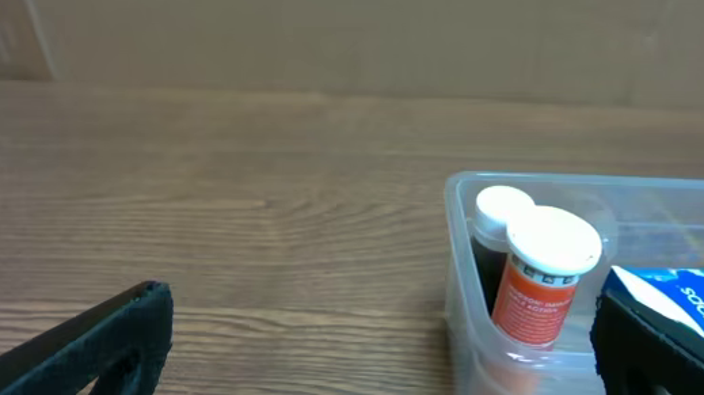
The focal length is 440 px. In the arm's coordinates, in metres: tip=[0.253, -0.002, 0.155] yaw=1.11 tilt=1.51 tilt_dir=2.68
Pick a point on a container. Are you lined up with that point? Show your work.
Container: pixel (670, 223)
Where the gripper would land if it went straight down: below the image
Gap right in the image ≈ 0.194 m
Gap up in the image ≈ 0.156 m
Image right, in the arm's axes = (cos(yaw), sin(yaw)) = (cos(1.11), sin(1.11)) = (0.445, 0.896)
Image up, in the arm's axes = (-sin(yaw), cos(yaw)) = (-0.896, 0.445)
Move = gap right × image right + gap up × image up = 0.194 × (0.445, 0.896) + 0.156 × (-0.896, 0.445) = (-0.053, 0.243) m
Target = tip + move = (0.253, -0.002) + (-0.053, 0.243) = (0.200, 0.241) m
Length of the move = √((-0.053)² + 0.243²) = 0.249 m
Lined up (within 0.02 m)? 0.249 ≥ 0.02, so no
